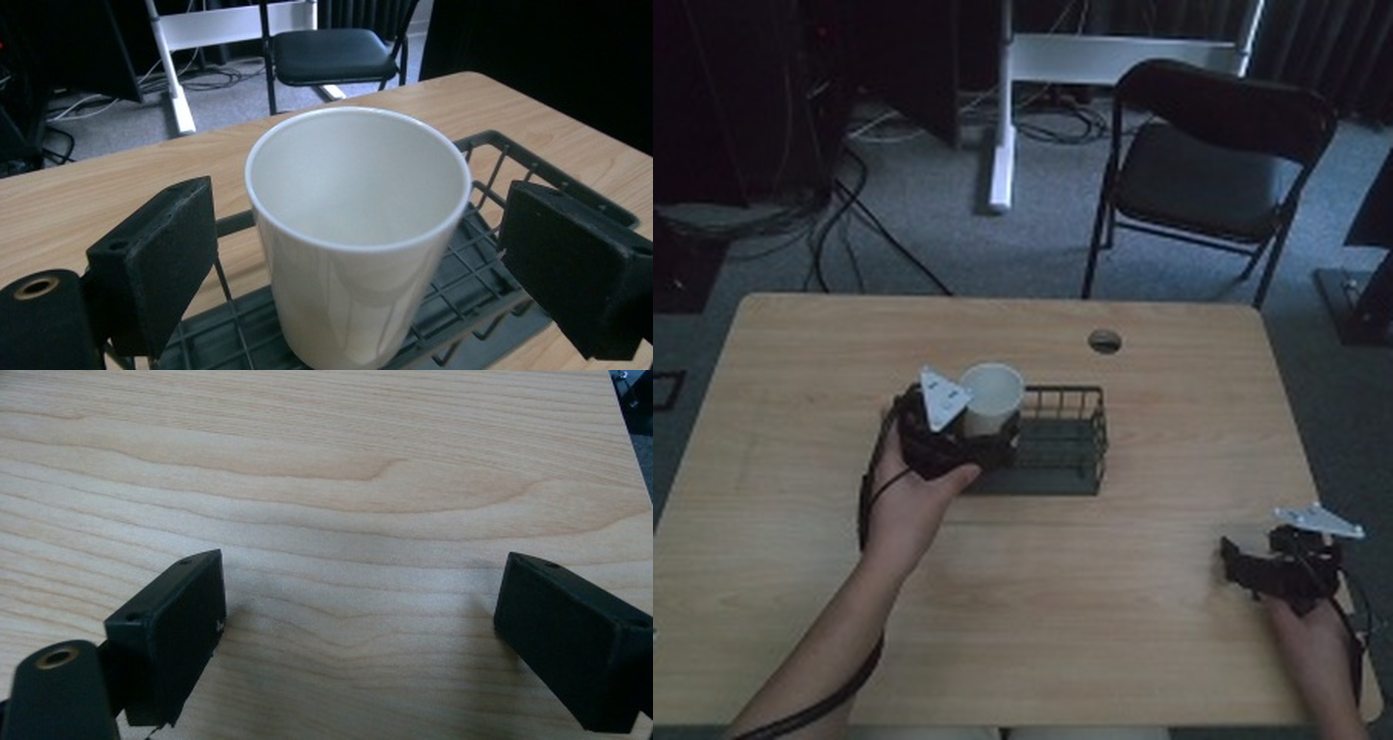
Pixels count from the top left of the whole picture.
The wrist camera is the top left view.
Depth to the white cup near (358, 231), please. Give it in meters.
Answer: 0.165 m
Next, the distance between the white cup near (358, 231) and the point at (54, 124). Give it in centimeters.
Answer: 187.8 cm
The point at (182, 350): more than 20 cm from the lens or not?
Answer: No
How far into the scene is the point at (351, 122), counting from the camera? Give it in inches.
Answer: 5.4 in
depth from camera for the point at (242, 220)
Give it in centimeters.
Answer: 15.5 cm
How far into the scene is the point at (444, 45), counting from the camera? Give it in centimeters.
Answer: 126.1 cm
